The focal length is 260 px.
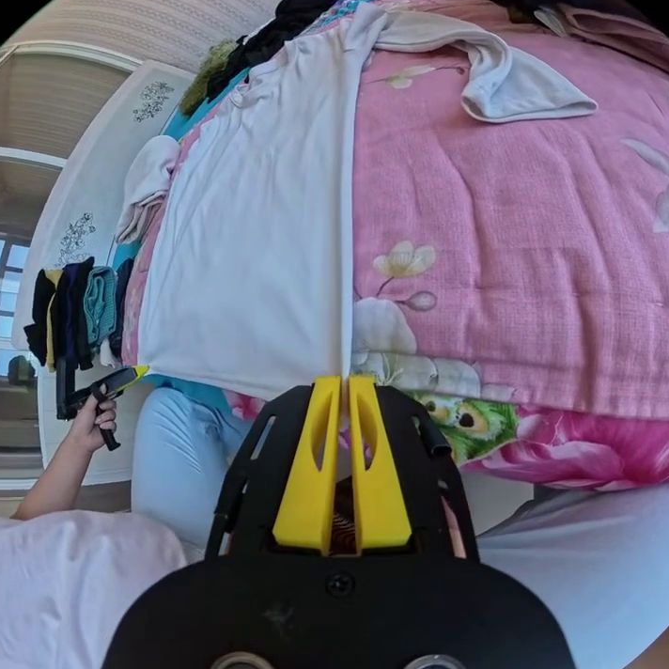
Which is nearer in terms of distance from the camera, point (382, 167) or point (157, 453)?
point (382, 167)

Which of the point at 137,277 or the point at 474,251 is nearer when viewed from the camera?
the point at 474,251

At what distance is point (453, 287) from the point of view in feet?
0.61

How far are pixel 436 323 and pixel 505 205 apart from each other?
0.358 ft

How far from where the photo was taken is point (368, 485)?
0.07 m

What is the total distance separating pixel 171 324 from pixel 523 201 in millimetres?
573

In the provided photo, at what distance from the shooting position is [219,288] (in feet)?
1.23

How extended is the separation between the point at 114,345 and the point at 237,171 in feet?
2.92

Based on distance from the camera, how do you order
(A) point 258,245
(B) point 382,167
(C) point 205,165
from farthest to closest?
(C) point 205,165 → (A) point 258,245 → (B) point 382,167

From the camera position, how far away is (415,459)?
72 mm

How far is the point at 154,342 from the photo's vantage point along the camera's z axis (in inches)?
20.72

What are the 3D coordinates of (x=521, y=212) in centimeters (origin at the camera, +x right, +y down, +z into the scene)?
(13.4, -9.5, 15.6)

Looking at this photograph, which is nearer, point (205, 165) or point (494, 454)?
point (494, 454)

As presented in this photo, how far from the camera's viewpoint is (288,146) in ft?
1.17

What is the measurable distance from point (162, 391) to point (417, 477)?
0.75m

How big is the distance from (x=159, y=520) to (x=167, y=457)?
14.1cm

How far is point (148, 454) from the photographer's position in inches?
18.06

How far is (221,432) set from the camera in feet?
2.10

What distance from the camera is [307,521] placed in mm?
55

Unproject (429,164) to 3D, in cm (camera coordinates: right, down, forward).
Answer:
(8.4, -15.8, 20.8)

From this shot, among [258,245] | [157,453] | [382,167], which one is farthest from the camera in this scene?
[157,453]

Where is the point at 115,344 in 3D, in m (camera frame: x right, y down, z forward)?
(-0.898, 0.002, 0.862)

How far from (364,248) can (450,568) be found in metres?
0.23
